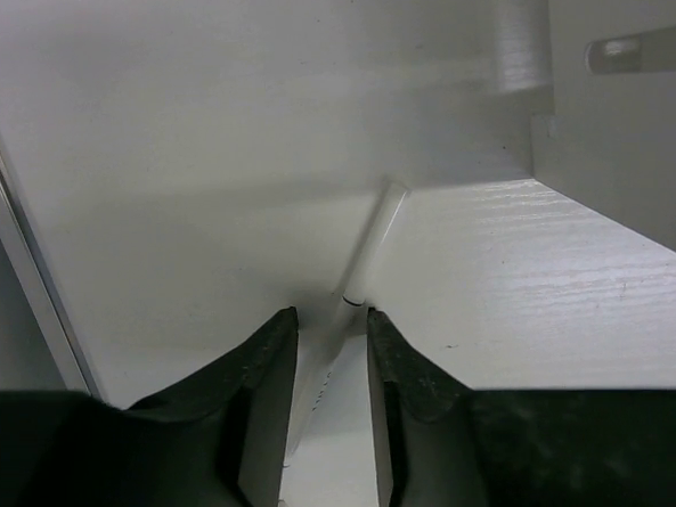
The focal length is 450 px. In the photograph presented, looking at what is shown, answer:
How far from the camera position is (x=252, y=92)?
0.128m

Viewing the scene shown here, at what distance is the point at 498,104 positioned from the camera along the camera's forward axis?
4.93 inches

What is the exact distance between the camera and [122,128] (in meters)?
0.133

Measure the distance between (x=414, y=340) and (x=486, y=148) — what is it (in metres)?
0.067

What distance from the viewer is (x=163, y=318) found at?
0.507 ft

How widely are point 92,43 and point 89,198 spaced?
45 millimetres

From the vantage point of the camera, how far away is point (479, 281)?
0.474 feet

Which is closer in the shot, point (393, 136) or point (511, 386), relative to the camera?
point (393, 136)

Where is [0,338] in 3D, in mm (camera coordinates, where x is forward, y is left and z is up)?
(163, 122, -31)

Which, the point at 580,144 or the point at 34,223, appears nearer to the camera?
the point at 580,144

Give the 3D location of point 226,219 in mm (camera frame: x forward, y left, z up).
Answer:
(141, 35, 11)

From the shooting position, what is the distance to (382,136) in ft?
0.426

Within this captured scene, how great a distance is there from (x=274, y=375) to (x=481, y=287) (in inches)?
3.03

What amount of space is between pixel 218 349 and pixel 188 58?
0.094 meters

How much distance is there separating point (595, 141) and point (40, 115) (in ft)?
0.487

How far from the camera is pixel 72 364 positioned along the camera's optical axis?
16.5 centimetres

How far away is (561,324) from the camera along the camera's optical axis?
0.148m

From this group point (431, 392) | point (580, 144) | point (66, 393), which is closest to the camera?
point (66, 393)

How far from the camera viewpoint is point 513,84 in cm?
12.3

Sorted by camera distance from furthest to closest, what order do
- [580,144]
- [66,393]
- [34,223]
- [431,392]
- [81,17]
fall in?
[34,223]
[81,17]
[580,144]
[431,392]
[66,393]

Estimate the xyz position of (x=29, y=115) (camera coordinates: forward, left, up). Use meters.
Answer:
(0.133, 0.090, 0.040)

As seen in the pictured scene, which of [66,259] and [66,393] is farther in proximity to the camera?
[66,259]

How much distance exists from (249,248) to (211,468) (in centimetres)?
9.1
